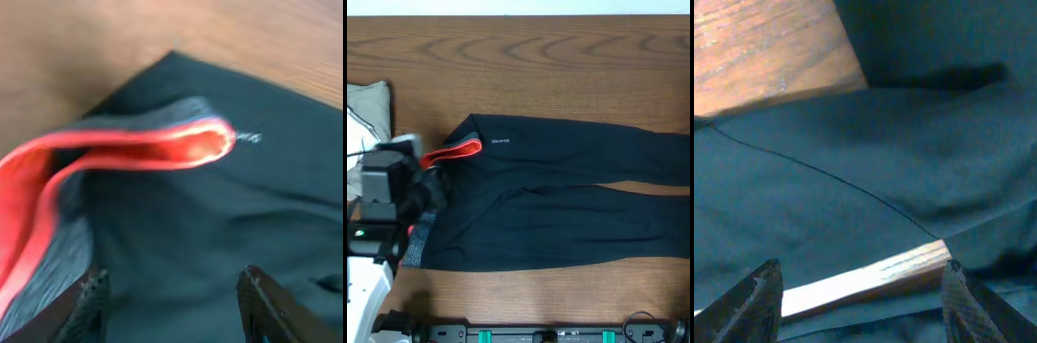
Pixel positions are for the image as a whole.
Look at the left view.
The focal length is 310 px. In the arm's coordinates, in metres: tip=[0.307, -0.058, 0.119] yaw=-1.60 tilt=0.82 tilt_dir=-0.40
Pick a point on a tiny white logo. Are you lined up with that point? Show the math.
Tiny white logo: pixel (249, 135)
Going straight down, the gripper lands at: (104, 272)
Error right in the picture: about 0.123 m
Error up in the picture: about 0.120 m
Picture right, in the arm's axes = (cos(yaw), sin(yaw)) = (cos(-1.60), sin(-1.60)) = (-0.029, -1.000)
Picture up, in the arm's axes = (-sin(yaw), cos(yaw)) = (1.000, -0.029)
Move = error right * picture right + error up * picture up = 0.123 * (-0.029, -1.000) + 0.120 * (1.000, -0.029) = (0.116, -0.126) m
Target = tip + move = (0.307, -0.058) + (0.116, -0.126) = (0.423, -0.184) m
Length of the move = sqrt(0.116^2 + (-0.126)^2) = 0.171 m
Lined up (within 0.02 m)? 0.171 >= 0.02, so no
